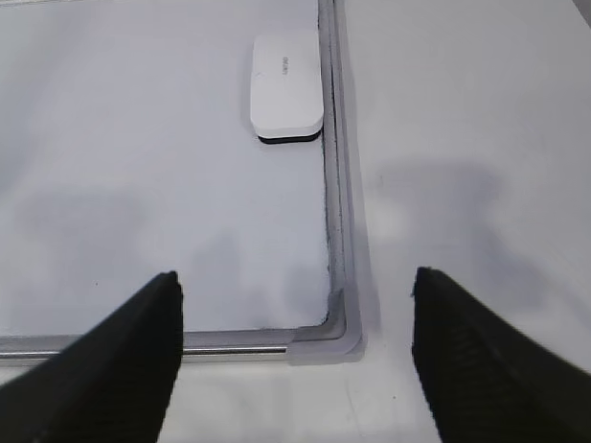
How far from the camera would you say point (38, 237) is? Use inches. 14.4 inches.
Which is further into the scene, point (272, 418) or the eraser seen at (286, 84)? The eraser seen at (286, 84).
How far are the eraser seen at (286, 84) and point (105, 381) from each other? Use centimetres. 34.7 centimetres.
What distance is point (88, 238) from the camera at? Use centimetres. 36.3 centimetres.
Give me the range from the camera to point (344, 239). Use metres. 0.345 metres.
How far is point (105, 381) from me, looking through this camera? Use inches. 3.1 inches.
